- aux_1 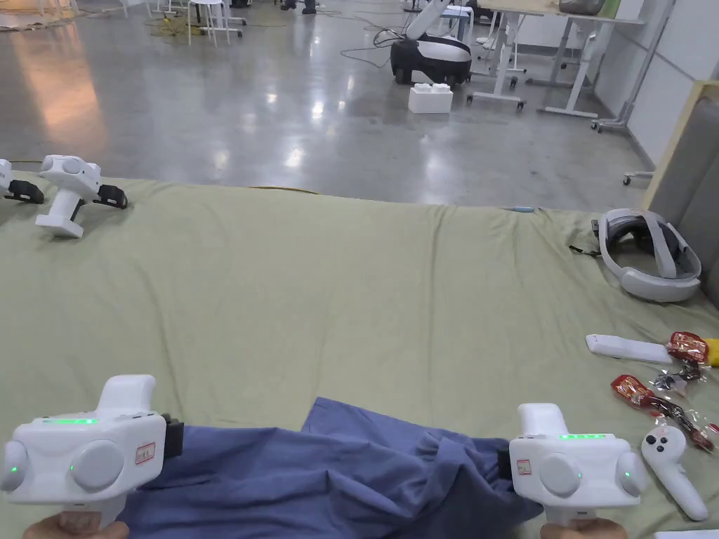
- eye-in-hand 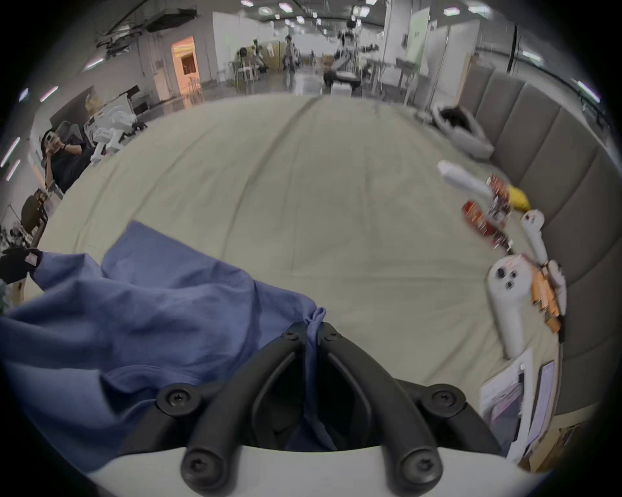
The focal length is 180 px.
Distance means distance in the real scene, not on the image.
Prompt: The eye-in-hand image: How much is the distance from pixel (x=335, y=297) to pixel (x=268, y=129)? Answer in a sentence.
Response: It's about 35.6 cm.

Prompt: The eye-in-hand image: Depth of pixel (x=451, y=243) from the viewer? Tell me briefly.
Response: Depth: 19.6 cm.

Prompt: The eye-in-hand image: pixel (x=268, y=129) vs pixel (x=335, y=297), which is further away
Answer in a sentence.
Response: Pixel (x=268, y=129), it's more distant.

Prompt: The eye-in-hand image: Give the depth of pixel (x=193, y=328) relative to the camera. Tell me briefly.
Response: Estimated at 12.5 cm.

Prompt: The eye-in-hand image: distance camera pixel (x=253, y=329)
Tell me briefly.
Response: About 13.2 cm from the camera.

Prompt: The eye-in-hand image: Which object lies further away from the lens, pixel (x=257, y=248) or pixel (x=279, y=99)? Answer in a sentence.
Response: Pixel (x=279, y=99) lies farther out.

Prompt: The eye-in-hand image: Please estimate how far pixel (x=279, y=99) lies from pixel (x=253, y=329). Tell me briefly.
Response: Estimated: 65.9 cm.

